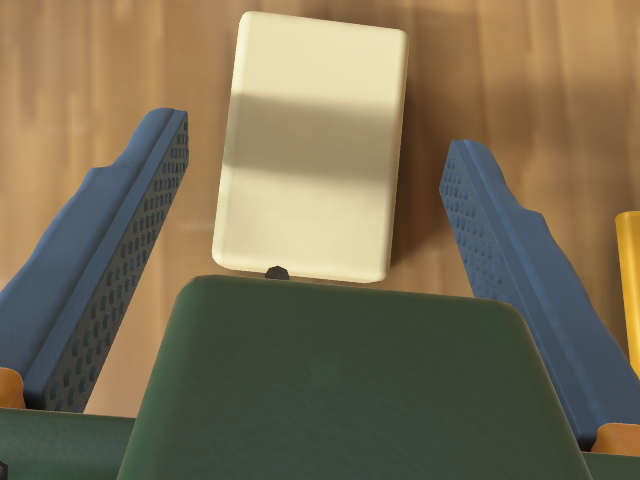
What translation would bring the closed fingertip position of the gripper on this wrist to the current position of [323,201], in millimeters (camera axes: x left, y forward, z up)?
(-2, 6, -14)

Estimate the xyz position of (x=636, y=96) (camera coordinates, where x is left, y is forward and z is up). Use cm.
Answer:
(-11.8, 21.5, 5.3)

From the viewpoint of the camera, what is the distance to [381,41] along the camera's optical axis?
0.179 meters

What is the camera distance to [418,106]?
209mm

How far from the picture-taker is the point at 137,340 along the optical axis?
0.195 m

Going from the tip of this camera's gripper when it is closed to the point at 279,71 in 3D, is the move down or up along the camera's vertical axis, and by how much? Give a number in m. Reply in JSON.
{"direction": "up", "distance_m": 0.026}

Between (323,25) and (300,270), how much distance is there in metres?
0.076

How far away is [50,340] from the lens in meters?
0.085

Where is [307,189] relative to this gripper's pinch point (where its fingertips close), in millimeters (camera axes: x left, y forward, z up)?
(3, 6, -10)

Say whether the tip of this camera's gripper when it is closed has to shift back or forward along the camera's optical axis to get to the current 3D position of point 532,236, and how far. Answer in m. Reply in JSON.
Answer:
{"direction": "back", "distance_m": 0.043}

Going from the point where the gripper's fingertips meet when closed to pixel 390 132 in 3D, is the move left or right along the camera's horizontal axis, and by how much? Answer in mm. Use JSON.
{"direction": "right", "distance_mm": 22}

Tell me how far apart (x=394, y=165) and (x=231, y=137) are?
0.164ft

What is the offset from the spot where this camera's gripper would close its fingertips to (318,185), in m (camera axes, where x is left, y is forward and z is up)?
(0.000, 0.007, -0.009)

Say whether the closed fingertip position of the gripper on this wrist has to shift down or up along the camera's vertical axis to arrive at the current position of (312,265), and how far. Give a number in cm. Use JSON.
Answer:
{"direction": "down", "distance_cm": 3.3}

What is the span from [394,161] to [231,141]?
50mm

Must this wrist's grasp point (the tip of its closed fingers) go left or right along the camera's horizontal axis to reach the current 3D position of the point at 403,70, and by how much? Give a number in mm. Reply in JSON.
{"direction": "right", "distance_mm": 26}

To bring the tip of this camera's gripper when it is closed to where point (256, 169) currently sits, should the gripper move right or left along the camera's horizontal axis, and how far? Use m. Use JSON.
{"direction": "left", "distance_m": 0.018}

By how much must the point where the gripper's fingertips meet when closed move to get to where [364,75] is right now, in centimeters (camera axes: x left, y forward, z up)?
(-1.4, 1.1, 2.5)

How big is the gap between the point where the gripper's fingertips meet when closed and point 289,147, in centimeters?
1.1

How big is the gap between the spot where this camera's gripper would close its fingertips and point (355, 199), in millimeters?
19
